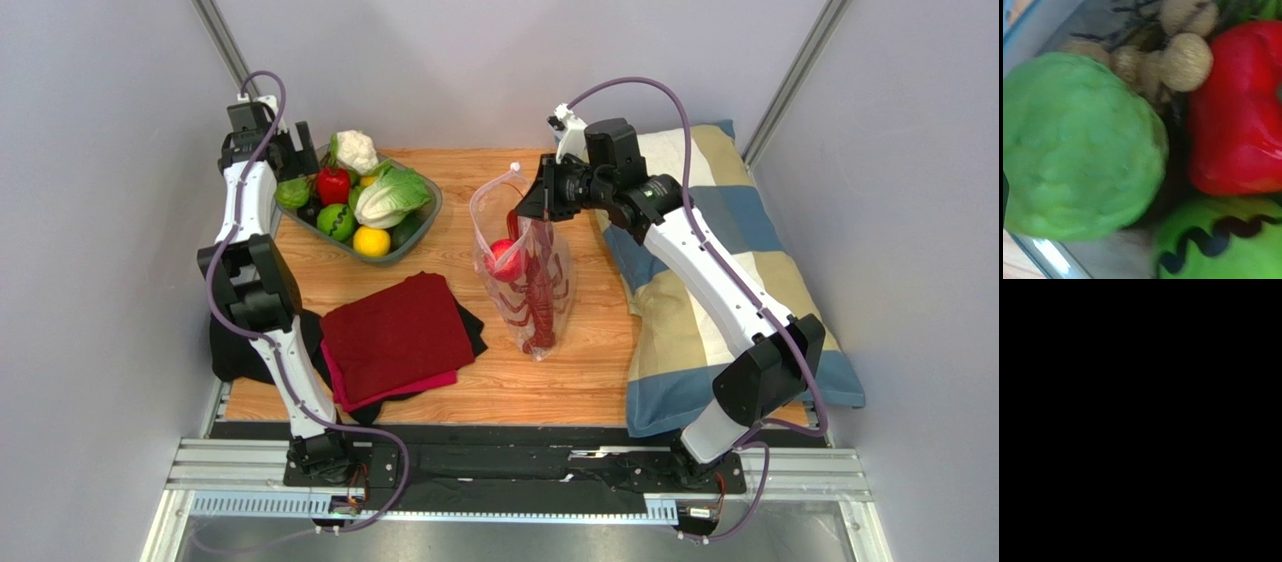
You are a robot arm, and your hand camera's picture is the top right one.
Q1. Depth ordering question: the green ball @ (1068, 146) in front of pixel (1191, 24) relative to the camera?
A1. Yes

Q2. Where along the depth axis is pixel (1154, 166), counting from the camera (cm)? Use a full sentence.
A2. Pixel (1154, 166) lies at roughly 18.7 centimeters from the camera.

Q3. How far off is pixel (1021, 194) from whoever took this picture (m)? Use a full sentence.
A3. The distance between the lens and pixel (1021, 194) is 0.176 meters.

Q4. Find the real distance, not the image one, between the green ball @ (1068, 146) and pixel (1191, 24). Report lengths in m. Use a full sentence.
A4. Taking depth into account, the green ball @ (1068, 146) and pixel (1191, 24) are 0.078 meters apart.

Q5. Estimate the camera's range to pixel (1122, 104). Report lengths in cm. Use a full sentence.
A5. Along the camera's viewing axis, pixel (1122, 104) is 18.0 centimeters out.

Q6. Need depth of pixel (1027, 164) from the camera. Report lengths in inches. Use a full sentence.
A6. Pixel (1027, 164) sits 6.7 inches from the camera.

